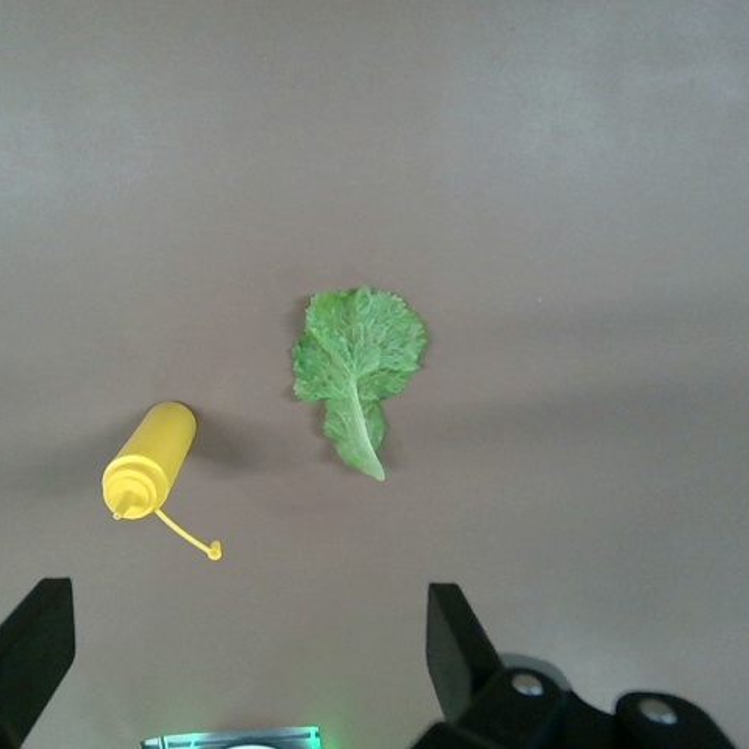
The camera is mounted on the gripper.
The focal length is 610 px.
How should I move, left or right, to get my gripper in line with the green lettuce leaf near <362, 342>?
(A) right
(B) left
A
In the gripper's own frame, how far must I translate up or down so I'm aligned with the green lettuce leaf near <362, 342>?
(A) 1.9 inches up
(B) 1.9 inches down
A
